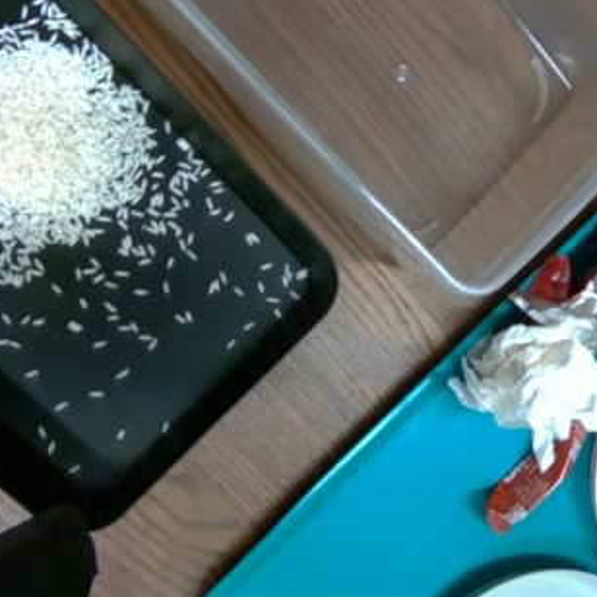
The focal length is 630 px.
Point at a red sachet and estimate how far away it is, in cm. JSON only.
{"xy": [516, 508], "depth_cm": 38.0}
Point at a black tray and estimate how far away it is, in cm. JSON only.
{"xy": [55, 454], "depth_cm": 32.5}
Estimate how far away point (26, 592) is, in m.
0.078
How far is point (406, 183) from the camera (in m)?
0.371
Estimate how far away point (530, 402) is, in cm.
31.8
